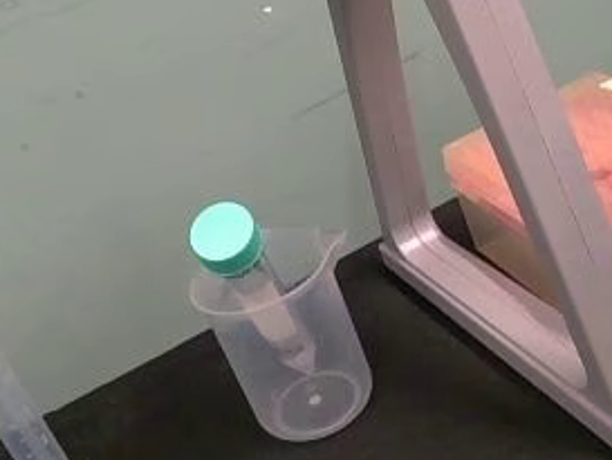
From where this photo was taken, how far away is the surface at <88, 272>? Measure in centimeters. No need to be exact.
69
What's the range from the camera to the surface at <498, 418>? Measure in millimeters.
323
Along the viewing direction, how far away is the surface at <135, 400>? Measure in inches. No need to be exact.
16
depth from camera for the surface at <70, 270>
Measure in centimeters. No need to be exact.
69
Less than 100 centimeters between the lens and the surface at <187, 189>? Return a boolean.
true
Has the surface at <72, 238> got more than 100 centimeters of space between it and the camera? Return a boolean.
false
